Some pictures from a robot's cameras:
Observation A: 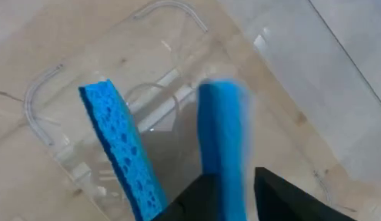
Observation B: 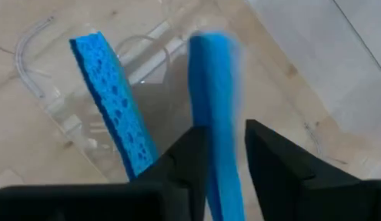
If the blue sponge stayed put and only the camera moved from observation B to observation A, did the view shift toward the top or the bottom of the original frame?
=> The top.
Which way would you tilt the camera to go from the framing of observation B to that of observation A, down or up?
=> Up.
